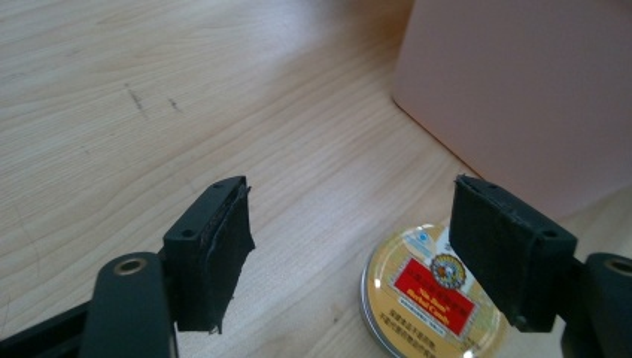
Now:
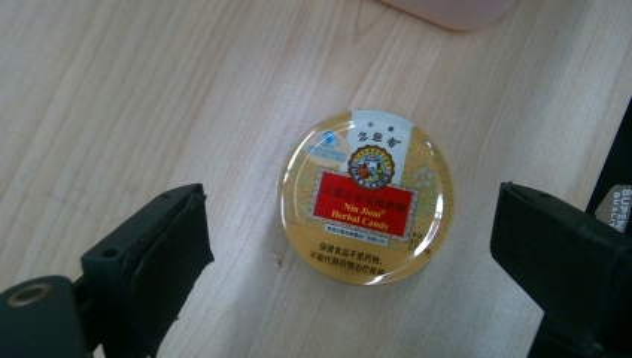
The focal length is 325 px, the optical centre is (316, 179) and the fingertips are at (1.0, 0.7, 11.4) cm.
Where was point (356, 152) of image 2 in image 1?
[440, 256]
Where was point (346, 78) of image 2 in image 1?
[439, 207]
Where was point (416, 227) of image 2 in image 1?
[471, 334]
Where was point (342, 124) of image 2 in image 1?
[435, 232]
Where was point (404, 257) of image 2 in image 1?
[455, 354]
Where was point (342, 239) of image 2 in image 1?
[409, 314]
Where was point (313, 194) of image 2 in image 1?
[399, 270]
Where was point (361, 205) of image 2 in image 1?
[432, 295]
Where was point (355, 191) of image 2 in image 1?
[430, 282]
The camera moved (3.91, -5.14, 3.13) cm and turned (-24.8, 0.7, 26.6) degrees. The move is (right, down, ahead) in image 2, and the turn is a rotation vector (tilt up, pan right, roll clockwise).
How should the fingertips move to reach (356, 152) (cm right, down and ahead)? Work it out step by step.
Match in image 1: (440, 256)
Lens distortion: small
Without the rotation = (440, 256) rotated by (24.8, -0.7, -26.6) degrees = (428, 53)
Parallax in y = 53 - 152 = -99 px
Pixels from centre = 53 - 179 = -126 px
Depth = (focal length * move down - pixels from centre * move ahead) / parallax = (325 * (-5.14) - (-126) * 3.13) / (-99) = (-1670.5 - (-394.38)) / (-99) = -1276.12 / (-99) = 12.9 cm
Right of the camera = (x - centre x) * depth / focal length = (356 - 316) * 12.9 / 325 = 1.6 cm
Down from the camera = (y - centre y) * depth / focal length = (152 - 179) * 12.9 / 325 = -1.1 cm
From the fingertips = (right, down, depth) - fingertips = (1.6, -1.1, 12.9) - (1.0, 0.7, 11.4) = (0.6, -1.8, 1.5) cm
Between the fingers? no
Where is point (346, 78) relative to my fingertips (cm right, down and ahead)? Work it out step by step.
Match in image 1: (439, 207)
Lens distortion: small
Without the rotation = (439, 207) rotated by (24.8, -0.7, -26.6) degrees = (411, 2)
Parallax in y = 2 - 78 = -76 px
Pixels from centre = 2 - 179 = -177 px
Depth = (focal length * move down - pixels from centre * move ahead) / parallax = (325 * (-5.14) - (-177) * 3.13) / (-76) = (-1670.5 - (-554.01)) / (-76) = -1116.49 / (-76) = 14.7 cm
Right of the camera = (x - centre x) * depth / focal length = (346 - 316) * 14.7 / 325 = 1.4 cm
Down from the camera = (y - centre y) * depth / focal length = (78 - 179) * 14.7 / 325 = -4.6 cm
From the fingertips = (right, down, depth) - fingertips = (1.4, -4.6, 14.7) - (1.0, 0.7, 11.4) = (0.4, -5.3, 3.3) cm
Between the fingers? no
